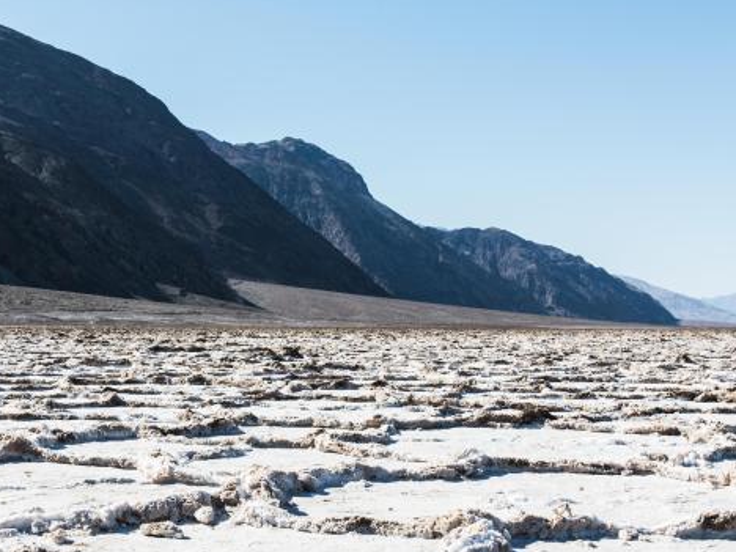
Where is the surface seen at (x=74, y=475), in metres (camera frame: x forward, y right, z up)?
(4.70, -1.16, -0.79)

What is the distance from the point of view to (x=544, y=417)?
746 centimetres

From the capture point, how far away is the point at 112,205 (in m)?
67.8

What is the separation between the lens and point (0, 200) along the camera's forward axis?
5644 cm

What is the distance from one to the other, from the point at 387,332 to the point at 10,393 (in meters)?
22.7

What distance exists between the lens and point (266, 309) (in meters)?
59.7

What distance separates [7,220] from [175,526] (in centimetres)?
5385

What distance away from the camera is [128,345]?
55.1 feet

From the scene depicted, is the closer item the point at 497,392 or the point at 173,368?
the point at 497,392

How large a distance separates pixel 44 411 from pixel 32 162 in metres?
62.5

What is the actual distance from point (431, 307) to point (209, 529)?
204 ft

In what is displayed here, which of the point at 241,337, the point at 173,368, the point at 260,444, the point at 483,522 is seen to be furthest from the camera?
the point at 241,337

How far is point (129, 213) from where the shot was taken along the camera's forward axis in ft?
225

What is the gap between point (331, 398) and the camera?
8.75 metres

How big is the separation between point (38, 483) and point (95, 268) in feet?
179

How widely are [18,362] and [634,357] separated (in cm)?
853

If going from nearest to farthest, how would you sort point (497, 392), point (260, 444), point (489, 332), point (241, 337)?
point (260, 444) < point (497, 392) < point (241, 337) < point (489, 332)

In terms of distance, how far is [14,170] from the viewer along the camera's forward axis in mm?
61900

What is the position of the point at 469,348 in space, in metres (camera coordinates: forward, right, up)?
(19.25, 1.55, -1.14)

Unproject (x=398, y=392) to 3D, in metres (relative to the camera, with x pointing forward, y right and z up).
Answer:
(9.28, 0.23, -0.88)

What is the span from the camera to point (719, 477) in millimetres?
4978

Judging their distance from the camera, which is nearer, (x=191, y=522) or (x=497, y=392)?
(x=191, y=522)

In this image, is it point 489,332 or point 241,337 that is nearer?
point 241,337
